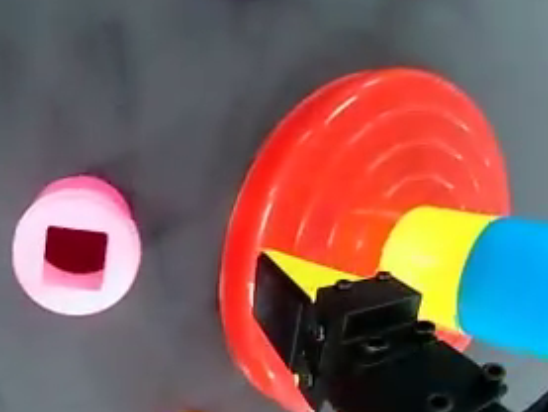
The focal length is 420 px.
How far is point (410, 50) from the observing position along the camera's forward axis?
201mm

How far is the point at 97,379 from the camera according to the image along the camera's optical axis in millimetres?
158

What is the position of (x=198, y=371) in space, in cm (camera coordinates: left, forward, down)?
(2.7, 17.4, 7.4)

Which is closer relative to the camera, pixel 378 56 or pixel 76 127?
pixel 76 127

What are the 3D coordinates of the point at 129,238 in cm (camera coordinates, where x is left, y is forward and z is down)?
(3.9, 11.0, 1.0)

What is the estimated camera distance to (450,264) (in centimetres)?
14.4

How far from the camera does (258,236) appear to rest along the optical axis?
0.156m

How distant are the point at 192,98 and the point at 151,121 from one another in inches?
0.76

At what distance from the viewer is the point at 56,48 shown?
0.443ft

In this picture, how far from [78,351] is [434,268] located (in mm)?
141

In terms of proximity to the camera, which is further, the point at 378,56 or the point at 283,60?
the point at 378,56

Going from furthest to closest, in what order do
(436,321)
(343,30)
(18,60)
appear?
(343,30)
(436,321)
(18,60)

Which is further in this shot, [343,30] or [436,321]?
[343,30]

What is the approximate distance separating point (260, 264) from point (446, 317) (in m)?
0.081

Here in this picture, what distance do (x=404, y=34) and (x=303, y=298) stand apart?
16.1 cm

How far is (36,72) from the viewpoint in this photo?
133 millimetres

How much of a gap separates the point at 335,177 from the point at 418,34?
4.02 inches

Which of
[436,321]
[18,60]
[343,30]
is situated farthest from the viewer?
[343,30]

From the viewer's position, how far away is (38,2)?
129mm

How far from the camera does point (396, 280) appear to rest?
0.094m

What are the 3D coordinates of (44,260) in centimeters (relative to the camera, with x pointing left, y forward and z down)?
(6.0, 10.1, 1.7)

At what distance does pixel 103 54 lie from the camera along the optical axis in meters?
0.143

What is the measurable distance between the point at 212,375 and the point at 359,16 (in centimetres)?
17.6
